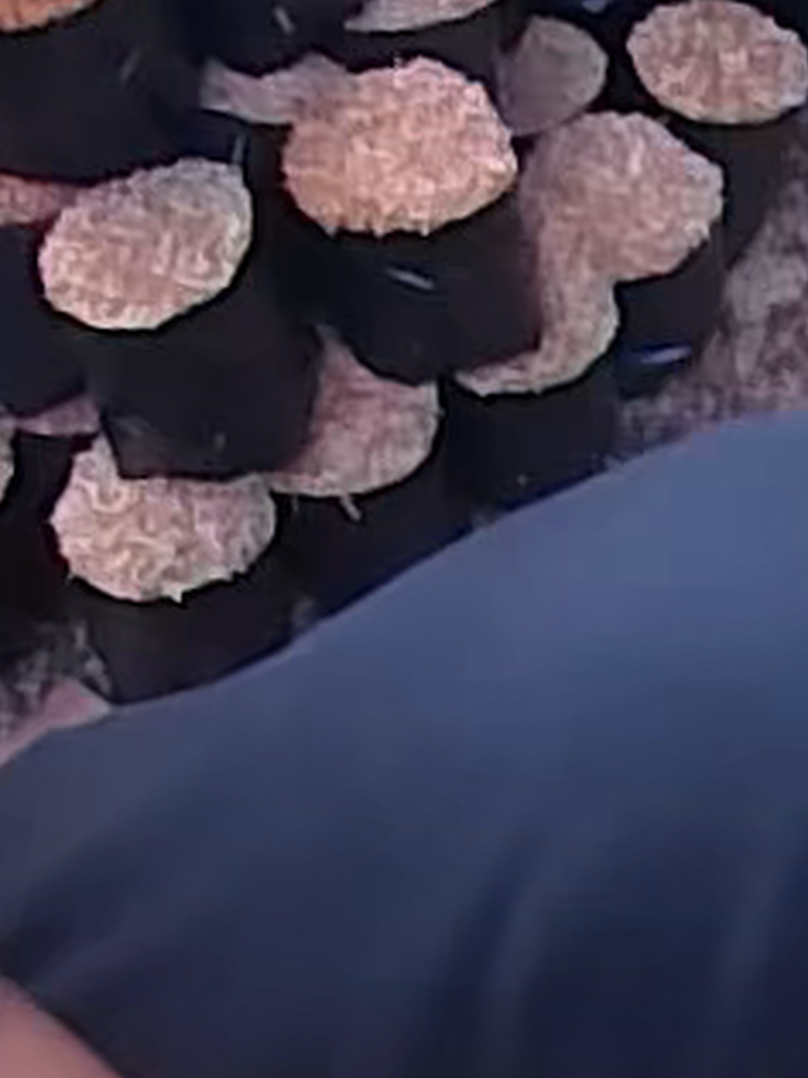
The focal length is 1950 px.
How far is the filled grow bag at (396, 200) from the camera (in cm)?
85.2
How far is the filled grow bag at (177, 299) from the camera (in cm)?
82.3
